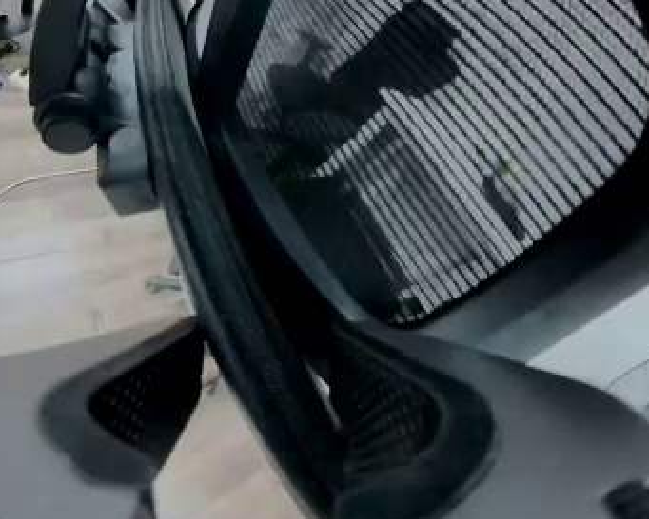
the spot at [78, 185] z-depth: 709 mm
distance camera to the spot at [59, 305]: 614 mm
the spot at [21, 187] distance to camera: 573 mm
the spot at [75, 276] depth estimate: 659 mm
